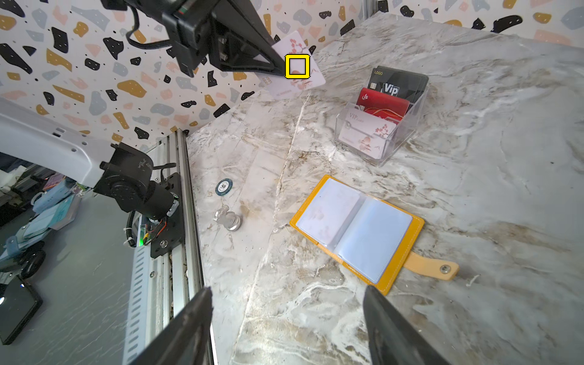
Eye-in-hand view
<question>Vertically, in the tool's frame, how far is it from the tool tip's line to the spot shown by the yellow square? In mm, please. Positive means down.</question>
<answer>-91</answer>
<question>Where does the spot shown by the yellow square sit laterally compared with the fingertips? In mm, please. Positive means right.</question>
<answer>13</answer>
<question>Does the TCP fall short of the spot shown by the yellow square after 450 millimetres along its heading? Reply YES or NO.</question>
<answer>NO</answer>
